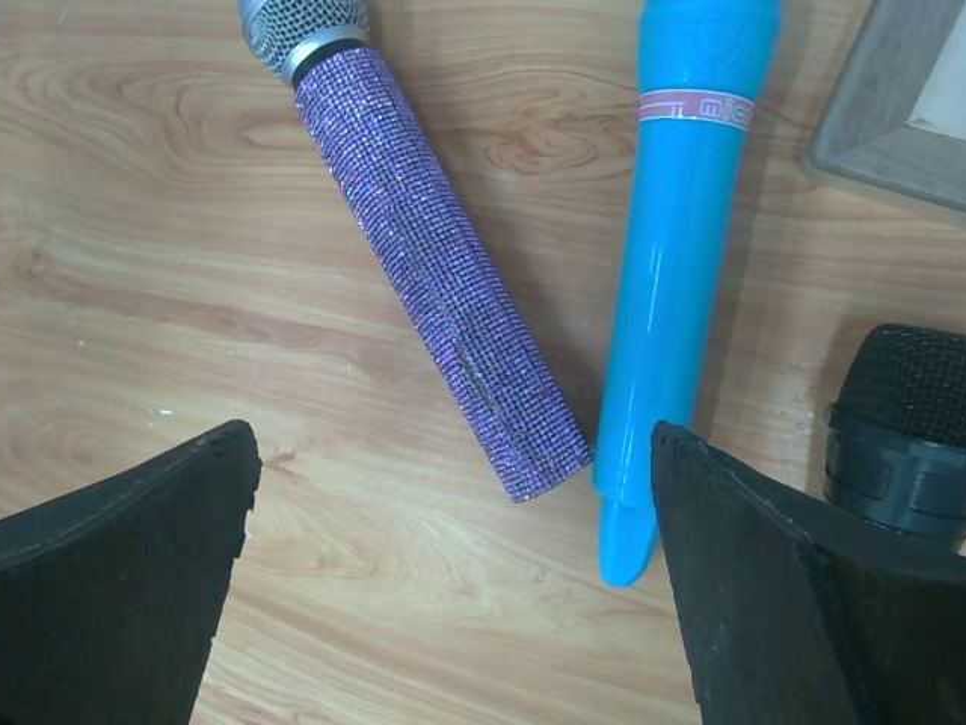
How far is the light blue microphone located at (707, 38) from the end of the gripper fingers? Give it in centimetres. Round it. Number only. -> 15
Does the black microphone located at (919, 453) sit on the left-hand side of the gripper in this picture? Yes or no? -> no
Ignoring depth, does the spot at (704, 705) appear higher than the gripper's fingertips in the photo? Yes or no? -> no
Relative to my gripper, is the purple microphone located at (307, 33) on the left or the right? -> left
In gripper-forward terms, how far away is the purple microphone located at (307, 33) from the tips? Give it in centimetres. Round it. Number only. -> 17
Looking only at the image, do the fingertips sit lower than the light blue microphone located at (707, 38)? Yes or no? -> yes
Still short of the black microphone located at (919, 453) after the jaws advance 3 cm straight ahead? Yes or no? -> no
